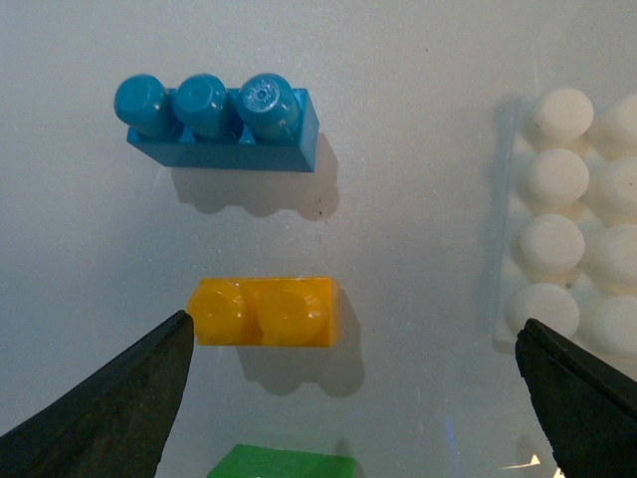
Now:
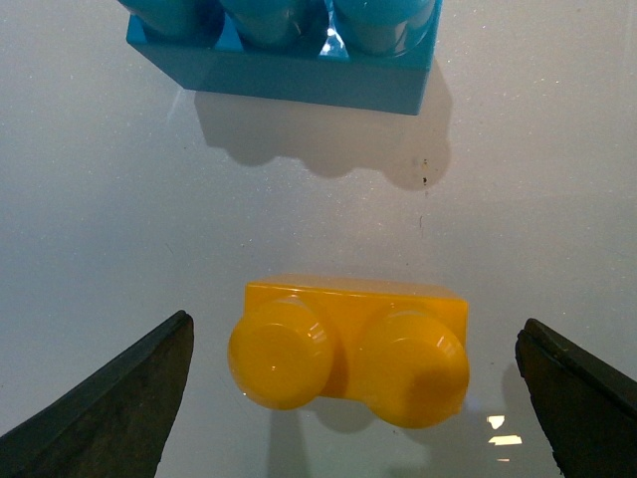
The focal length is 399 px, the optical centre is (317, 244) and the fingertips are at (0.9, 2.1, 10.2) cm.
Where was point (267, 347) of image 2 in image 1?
[207, 304]
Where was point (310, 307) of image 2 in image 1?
[237, 287]
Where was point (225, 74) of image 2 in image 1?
[187, 156]
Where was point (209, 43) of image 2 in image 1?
[175, 139]
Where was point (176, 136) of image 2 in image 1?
[159, 198]
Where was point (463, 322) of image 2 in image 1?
[328, 290]
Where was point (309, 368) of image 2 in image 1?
[232, 316]
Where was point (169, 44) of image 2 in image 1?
[152, 141]
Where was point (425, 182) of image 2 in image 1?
[323, 215]
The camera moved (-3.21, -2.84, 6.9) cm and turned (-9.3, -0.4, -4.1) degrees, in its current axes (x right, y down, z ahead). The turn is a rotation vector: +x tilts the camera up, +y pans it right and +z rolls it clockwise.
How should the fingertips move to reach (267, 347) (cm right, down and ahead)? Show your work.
In image 1: (207, 304)
Lens distortion: small
Without the rotation = (207, 304) rotated by (9.3, 0.4, 4.1) degrees = (209, 231)
Disparity in y = 231 - 347 = -116 px
Pixels from centre = 231 - 244 = -13 px
Depth = (focal length * move down - pixels from centre * move ahead) / disparity = (399 * (-2.84) - (-13) * 6.9) / (-116) = (-1133.16 - (-89.7)) / (-116) = -1043.46 / (-116) = 9.0 cm
Right of the camera = (x - centre x) * depth / focal length = (267 - 317) * 9.0 / 399 = -1.1 cm
Down from the camera = (y - centre y) * depth / focal length = (347 - 244) * 9.0 / 399 = 2.3 cm
From the fingertips = (right, down, depth) - fingertips = (-1.1, 2.3, 9.0) - (0.9, 2.1, 10.2) = (-2.0, 0.2, -1.2) cm
Between the fingers? maybe
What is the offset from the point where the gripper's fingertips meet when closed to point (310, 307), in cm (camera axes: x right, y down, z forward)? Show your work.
In image 1: (237, 287)
Lens distortion: small
Without the rotation = (237, 287) rotated by (9.3, 0.4, 4.1) degrees = (240, 216)
Disparity in y = 216 - 307 = -91 px
Pixels from centre = 216 - 244 = -28 px
Depth = (focal length * move down - pixels from centre * move ahead) / disparity = (399 * (-2.84) - (-28) * 6.9) / (-91) = (-1133.16 - (-193.2)) / (-91) = -939.96 / (-91) = 10.3 cm
Right of the camera = (x - centre x) * depth / focal length = (310 - 317) * 10.3 / 399 = -0.2 cm
Down from the camera = (y - centre y) * depth / focal length = (307 - 244) * 10.3 / 399 = 1.6 cm
From the fingertips = (right, down, depth) - fingertips = (-0.2, 1.6, 10.3) - (0.9, 2.1, 10.2) = (-1.1, -0.5, 0.1) cm
Between the fingers? yes
